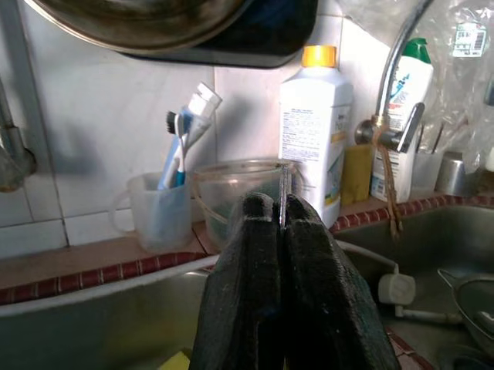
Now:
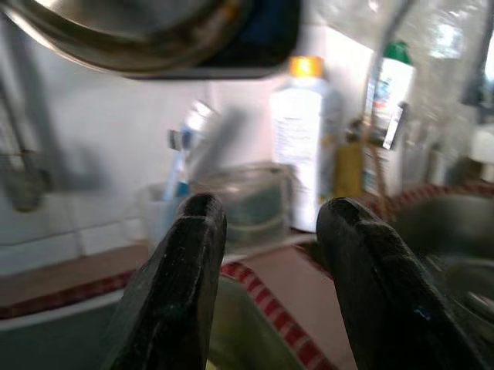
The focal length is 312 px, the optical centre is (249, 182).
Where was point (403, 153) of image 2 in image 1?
[414, 158]
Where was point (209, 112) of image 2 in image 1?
[212, 96]
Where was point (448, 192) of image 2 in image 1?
[460, 202]
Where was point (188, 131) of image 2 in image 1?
[189, 115]
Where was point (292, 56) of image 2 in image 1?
[305, 46]
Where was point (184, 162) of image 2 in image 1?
[182, 149]
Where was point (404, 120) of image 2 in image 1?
[419, 123]
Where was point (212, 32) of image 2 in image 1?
[221, 10]
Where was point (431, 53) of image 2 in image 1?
[451, 52]
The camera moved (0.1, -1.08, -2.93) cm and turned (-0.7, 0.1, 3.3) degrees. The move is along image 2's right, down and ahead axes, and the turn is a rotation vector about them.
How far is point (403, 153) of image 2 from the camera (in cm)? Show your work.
In image 1: (414, 158)
Lens distortion: small
With the camera's turn undone = (414, 158) rotated by (0.7, -0.1, -3.3) degrees = (412, 145)
Shift in x = 412 - 403 = 9 px, too small to triangulate
Estimated depth ≈ 51.9 cm
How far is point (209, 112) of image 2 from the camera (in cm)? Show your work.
In image 1: (212, 96)
Lens distortion: small
With the camera's turn undone = (212, 96) rotated by (0.7, -0.1, -3.3) degrees = (206, 94)
Shift in y = 94 - 112 = -18 px
Pixels from centre = 94 - 182 = -88 px
Depth = (focal length · move down - pixels from centre · move ahead) / shift = (312 · (-1.08) - (-88) · (-2.93)) / (-18) = (-336.96 - 257.84) / (-18) = -594.8 / (-18) = 33.0 cm
